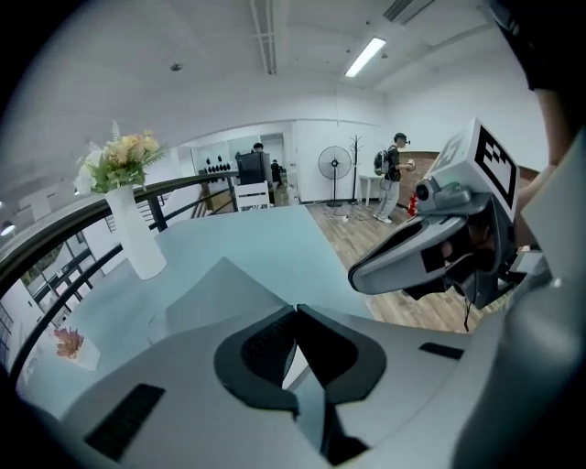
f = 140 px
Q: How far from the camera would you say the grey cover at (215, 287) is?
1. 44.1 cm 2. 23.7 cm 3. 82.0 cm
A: 2
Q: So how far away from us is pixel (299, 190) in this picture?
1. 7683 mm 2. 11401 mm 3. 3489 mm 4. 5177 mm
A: 3
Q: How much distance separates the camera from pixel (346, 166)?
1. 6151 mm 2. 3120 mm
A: 2
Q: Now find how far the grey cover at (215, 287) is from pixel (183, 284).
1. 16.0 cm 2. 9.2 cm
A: 2
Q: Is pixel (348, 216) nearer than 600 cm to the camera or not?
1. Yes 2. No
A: 1
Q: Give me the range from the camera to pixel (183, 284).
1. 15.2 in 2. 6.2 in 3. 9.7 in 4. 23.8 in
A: 3
